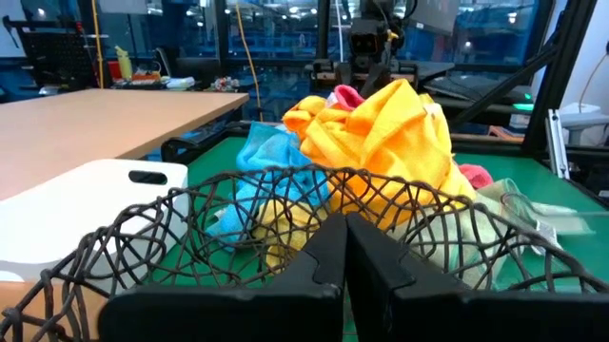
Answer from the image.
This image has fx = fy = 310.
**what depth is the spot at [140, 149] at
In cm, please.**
65.6 centimeters

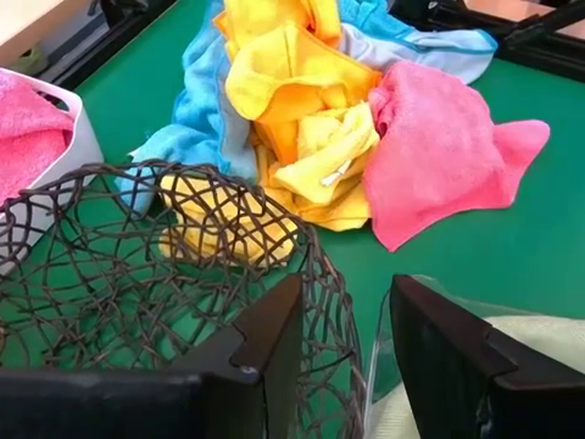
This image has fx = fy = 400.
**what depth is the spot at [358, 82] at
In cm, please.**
44.9 centimeters

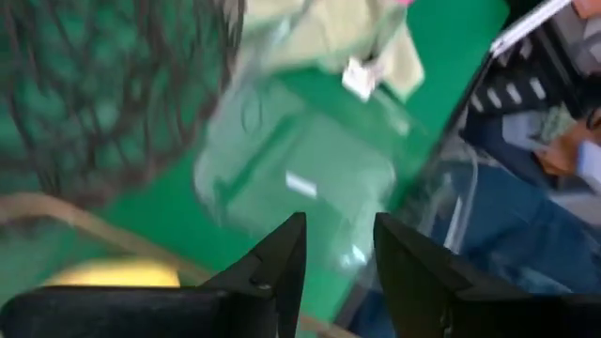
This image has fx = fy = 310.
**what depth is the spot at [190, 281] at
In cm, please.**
28.0 centimeters

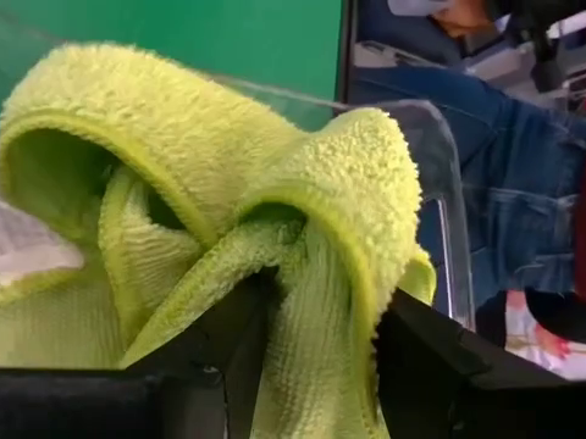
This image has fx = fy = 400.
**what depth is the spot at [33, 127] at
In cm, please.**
8.3 centimeters

